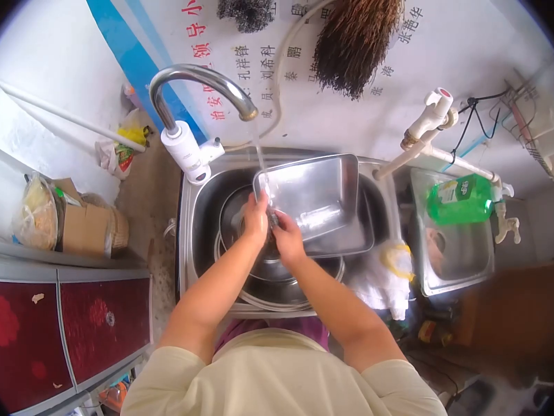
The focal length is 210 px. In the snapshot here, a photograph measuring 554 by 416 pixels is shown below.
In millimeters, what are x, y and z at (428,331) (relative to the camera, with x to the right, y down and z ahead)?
(1075, 842, 1031)

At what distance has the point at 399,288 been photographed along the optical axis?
0.413 meters

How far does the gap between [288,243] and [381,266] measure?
237mm

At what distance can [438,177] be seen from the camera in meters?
0.553

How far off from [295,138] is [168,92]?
0.286 meters

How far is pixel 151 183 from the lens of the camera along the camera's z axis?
1.318 metres

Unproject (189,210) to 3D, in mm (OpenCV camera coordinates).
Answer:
(-199, 5, 457)

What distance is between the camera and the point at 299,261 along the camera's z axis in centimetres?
39.9

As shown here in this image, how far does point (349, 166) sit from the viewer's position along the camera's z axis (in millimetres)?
497

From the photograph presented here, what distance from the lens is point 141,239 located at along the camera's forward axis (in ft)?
4.031

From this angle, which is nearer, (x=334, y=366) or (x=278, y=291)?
(x=334, y=366)

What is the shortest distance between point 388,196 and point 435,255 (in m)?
0.330

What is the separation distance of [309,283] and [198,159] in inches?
12.23

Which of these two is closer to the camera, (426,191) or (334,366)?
(334,366)

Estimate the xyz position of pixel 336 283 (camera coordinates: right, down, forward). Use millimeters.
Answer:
(102, 129, 341)

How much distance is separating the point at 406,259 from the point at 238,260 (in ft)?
1.280

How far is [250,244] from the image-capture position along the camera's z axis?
403 millimetres

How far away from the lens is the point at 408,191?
565mm

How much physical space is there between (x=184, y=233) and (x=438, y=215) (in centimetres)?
68.1

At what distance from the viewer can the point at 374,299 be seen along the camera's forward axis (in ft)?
1.387
